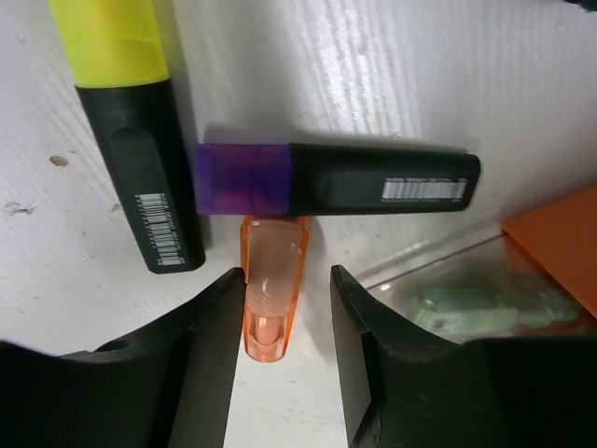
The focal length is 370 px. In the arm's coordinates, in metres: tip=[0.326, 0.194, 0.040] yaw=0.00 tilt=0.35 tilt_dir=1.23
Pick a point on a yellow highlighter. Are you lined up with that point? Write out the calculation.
Yellow highlighter: at (110, 36)
Where the gripper would land: (287, 274)
Gap right in the image ≈ -0.044 m
Gap up in the image ≈ 0.087 m
Image right, in the arm's axes = (cos(yaw), sin(yaw)) = (cos(0.00), sin(0.00)) = (1.000, 0.000)
Image up, in the arm's axes = (-sin(yaw), cos(yaw)) = (0.000, 1.000)
Move = gap right × image right + gap up × image up = -0.044 × (1.000, 0.000) + 0.087 × (0.000, 1.000) = (-0.044, 0.087) m
New position = tip + move = (0.326, 0.194) + (-0.044, 0.087) = (0.282, 0.281) m
Distance to move = √((-0.044)² + 0.087²) = 0.097 m
Lined up (within 0.02 m)? 0.097 ≥ 0.02, so no
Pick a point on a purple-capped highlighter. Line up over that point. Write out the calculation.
Purple-capped highlighter: at (295, 179)
Where the gripper would land: (287, 274)
Gap right in the image ≈ 0.004 m
Gap up in the image ≈ 0.043 m
Image right, in the arm's axes = (cos(yaw), sin(yaw)) = (cos(0.00), sin(0.00)) = (1.000, 0.000)
Image up, in the arm's axes = (-sin(yaw), cos(yaw)) = (0.000, 1.000)
Move = gap right × image right + gap up × image up = 0.004 × (1.000, 0.000) + 0.043 × (0.000, 1.000) = (0.004, 0.043) m
New position = tip + move = (0.326, 0.194) + (0.004, 0.043) = (0.330, 0.237) m
Distance to move = √(0.004² + 0.043²) = 0.043 m
Lined up already (within 0.02 m)? 0.043 ≥ 0.02, so no
